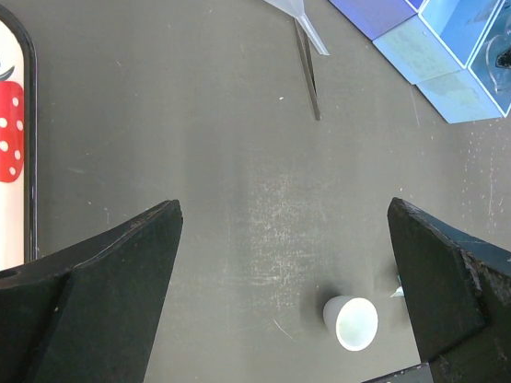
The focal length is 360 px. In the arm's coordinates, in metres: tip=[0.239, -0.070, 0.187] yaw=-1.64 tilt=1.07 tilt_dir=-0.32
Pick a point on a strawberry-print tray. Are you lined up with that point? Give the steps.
Strawberry-print tray: pixel (9, 61)
Spot straight below the gripper: (200, 211)
Gap right in the picture ~ -0.143 m
Gap up in the picture ~ 0.104 m
Picture right, in the arm's axes = (cos(yaw), sin(yaw)) = (cos(-1.64), sin(-1.64)) = (-0.069, -0.998)
Picture up, in the arm's axes = (-sin(yaw), cos(yaw)) = (0.998, -0.069)
Move = gap right * picture right + gap up * picture up = -0.143 * (-0.069, -0.998) + 0.104 * (0.998, -0.069) = (0.114, 0.136) m
Target = tip + move = (0.239, -0.070) + (0.114, 0.136) = (0.353, 0.066) m
Distance to move = sqrt(0.114**2 + 0.136**2) = 0.177 m
Lined up (within 0.02 m)? 0.177 >= 0.02, so no
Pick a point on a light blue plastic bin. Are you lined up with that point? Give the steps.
Light blue plastic bin: pixel (463, 97)
Spot straight below the gripper: (200, 211)
Gap right in the picture ~ 0.261 m
Gap up in the picture ~ 0.120 m
Picture right, in the arm's axes = (cos(yaw), sin(yaw)) = (cos(-1.64), sin(-1.64)) = (-0.069, -0.998)
Picture up, in the arm's axes = (-sin(yaw), cos(yaw)) = (0.998, -0.069)
Move = gap right * picture right + gap up * picture up = 0.261 * (-0.069, -0.998) + 0.120 * (0.998, -0.069) = (0.102, -0.269) m
Target = tip + move = (0.239, -0.070) + (0.102, -0.269) = (0.341, -0.339) m
Distance to move = sqrt(0.102**2 + (-0.269)**2) = 0.288 m
Lined up (within 0.02 m)? 0.288 >= 0.02, so no
